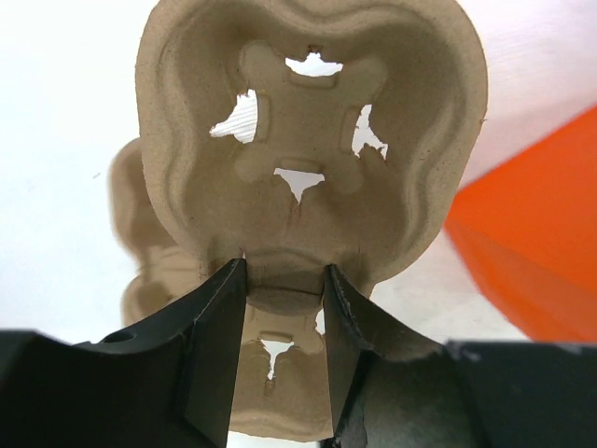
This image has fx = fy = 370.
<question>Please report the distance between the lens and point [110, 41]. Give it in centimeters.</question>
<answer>Around 31.5 centimeters.</answer>
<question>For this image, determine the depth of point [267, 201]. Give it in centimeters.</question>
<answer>Close to 15.3 centimeters.</answer>
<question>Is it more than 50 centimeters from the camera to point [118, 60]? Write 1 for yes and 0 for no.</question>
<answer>0</answer>
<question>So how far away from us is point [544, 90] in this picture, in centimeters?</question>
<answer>32.6 centimeters, roughly.</answer>
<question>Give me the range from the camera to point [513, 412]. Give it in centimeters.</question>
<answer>Looks like 2.9 centimeters.</answer>
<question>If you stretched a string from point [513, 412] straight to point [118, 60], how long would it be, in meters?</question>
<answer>Best guess: 0.374 meters.</answer>
